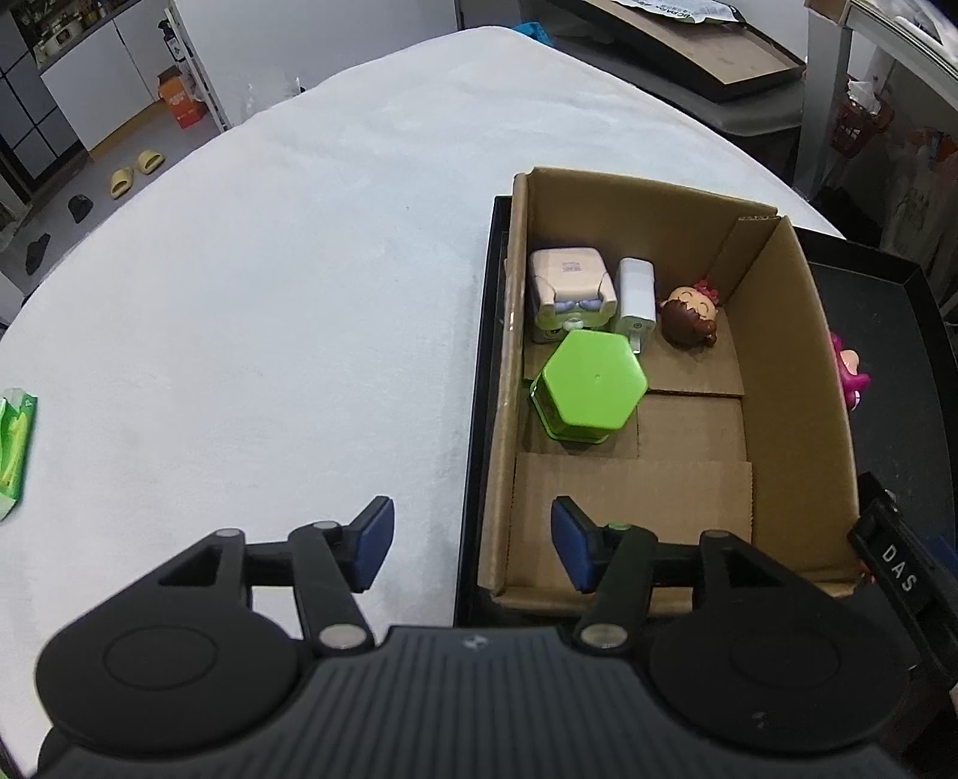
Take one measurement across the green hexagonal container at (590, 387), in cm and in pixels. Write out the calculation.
Real size ≈ 4.6 cm
Opposite edges: (549, 358), (629, 418)
Apparent size = √((629 − 549)² + (418 − 358)²) = 100 px
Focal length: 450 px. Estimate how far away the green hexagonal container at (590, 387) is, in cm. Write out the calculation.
Distance from the camera = focal length × real size ÷ apparent size = 450 × 4.6 ÷ 100 = 20.7 cm
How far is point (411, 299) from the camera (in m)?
0.30
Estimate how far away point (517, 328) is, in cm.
17.2
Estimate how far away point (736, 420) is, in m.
0.24
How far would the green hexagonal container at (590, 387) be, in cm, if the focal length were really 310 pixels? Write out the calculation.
Distance from the camera = focal length × real size ÷ apparent size = 310 × 4.6 ÷ 100 = 14.3 cm
